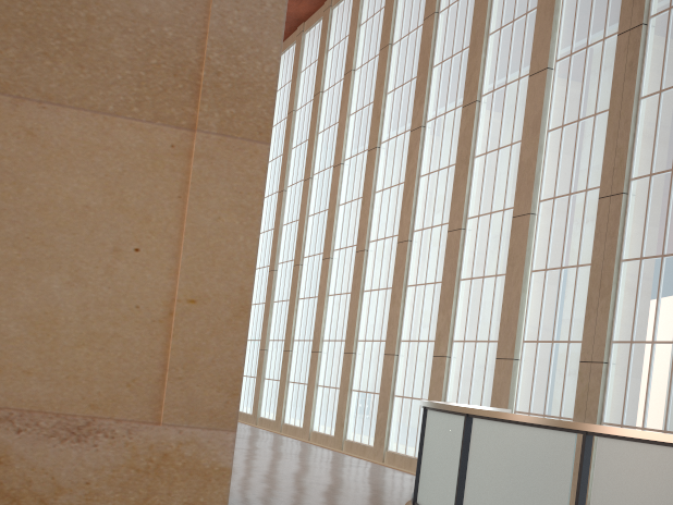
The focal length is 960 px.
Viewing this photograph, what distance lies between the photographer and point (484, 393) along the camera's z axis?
964 inches

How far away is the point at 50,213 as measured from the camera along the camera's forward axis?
641 centimetres

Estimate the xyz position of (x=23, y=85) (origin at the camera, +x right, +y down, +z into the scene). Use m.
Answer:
(-2.08, -1.11, 6.42)

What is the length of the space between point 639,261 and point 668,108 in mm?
3036

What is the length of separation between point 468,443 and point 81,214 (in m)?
7.55

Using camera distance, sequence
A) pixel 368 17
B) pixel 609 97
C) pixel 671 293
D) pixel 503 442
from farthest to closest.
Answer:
pixel 368 17
pixel 609 97
pixel 671 293
pixel 503 442

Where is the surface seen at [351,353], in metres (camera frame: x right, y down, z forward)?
(0.50, 3.40, 32.54)

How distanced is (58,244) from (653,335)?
15053 mm

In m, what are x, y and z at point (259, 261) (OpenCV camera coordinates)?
(-3.56, 0.43, 44.83)

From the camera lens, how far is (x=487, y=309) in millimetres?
25086

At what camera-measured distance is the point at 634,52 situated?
21.2 meters

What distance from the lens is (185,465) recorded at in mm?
6570

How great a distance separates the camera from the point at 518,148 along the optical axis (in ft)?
82.2

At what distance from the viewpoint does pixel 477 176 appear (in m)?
26.8

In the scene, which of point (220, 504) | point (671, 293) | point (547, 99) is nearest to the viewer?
point (220, 504)

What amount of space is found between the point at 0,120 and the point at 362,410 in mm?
25852

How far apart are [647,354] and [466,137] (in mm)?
10009

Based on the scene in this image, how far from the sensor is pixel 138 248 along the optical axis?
6.61m

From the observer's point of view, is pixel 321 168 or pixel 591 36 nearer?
pixel 591 36

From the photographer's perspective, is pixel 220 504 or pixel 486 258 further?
pixel 486 258

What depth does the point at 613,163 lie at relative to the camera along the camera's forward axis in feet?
69.2

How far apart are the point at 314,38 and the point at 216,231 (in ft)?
120

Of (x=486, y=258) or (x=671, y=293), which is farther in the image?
(x=486, y=258)
